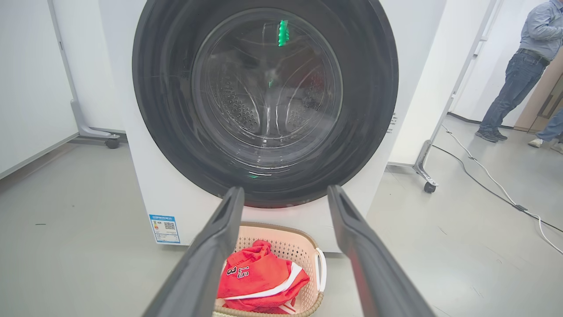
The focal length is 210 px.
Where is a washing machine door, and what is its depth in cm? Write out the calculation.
Location: (167, 110)
Endpoints: (138, 103), (394, 103)
Size in pixels = 394 − 138 = 256 px
Actual size ≈ 48.6 cm
Distance from the camera = focal length × actual size ÷ size in pixels = 210 × 48.6 ÷ 256 = 39.9 cm
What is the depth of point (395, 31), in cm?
37.4
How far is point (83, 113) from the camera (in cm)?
101.3
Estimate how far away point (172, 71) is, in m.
0.394
